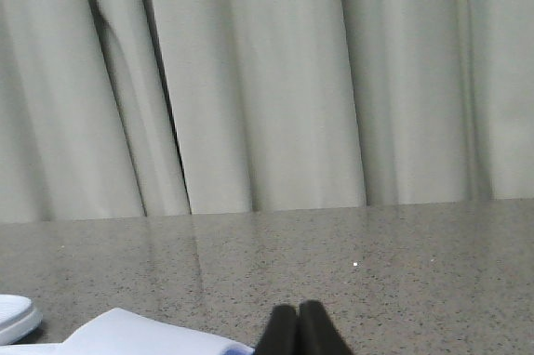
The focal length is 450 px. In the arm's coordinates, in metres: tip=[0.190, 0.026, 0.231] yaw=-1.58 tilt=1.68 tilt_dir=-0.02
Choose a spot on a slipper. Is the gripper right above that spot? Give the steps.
Slipper: pixel (20, 316)
Going straight down, the gripper lands: below the picture
Error right in the picture ≈ -0.226 m
Error up in the picture ≈ 0.223 m
Picture right, in the arm's axes = (cos(yaw), sin(yaw)) = (cos(-1.58), sin(-1.58)) = (-0.009, -1.000)
Picture up, in the arm's axes = (-sin(yaw), cos(yaw)) = (1.000, -0.009)
Move = error right · picture right + error up · picture up = -0.226 · (-0.009, -1.000) + 0.223 · (1.000, -0.009) = (0.225, 0.224) m
Target = tip + move = (0.190, 0.026) + (0.225, 0.224) = (0.415, 0.250) m
Distance to move = √(0.225² + 0.224²) = 0.317 m
Lined up (within 0.02 m)? 0.317 ≥ 0.02, so no
